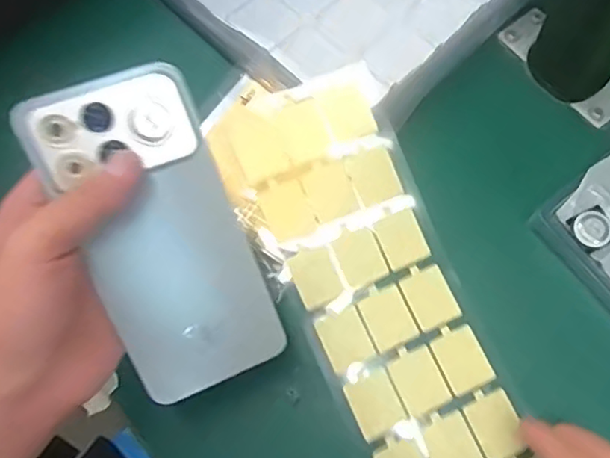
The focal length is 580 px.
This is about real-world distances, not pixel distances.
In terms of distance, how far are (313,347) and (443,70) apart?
0.20 meters

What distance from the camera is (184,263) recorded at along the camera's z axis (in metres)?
0.30

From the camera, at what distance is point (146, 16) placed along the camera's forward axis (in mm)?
456

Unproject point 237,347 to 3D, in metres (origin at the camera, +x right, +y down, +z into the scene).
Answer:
(-0.034, 0.063, 0.314)

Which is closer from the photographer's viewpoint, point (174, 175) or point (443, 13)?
point (174, 175)

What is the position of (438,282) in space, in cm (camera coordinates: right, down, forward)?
(8.4, 3.3, 35.2)

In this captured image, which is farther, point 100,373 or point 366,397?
point 366,397

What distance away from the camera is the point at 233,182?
0.38 m

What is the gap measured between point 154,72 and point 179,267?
94mm

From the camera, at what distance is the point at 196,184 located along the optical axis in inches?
11.59

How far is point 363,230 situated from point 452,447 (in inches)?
5.37

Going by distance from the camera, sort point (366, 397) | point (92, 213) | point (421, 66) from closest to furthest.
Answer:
point (92, 213) < point (366, 397) < point (421, 66)

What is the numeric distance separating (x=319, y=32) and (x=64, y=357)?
0.26m

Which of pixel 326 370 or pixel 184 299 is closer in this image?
pixel 184 299

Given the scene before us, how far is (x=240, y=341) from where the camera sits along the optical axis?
31.4 cm

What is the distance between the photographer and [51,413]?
0.27 meters

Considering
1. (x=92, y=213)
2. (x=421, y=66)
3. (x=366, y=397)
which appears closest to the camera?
(x=92, y=213)

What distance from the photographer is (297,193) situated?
1.169ft

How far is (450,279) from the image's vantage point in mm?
358

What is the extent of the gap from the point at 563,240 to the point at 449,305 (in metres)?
0.08

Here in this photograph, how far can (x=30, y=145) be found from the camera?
0.27 meters

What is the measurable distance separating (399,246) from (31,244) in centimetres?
19.7

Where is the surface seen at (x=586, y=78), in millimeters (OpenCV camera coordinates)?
(185, -98, 360)
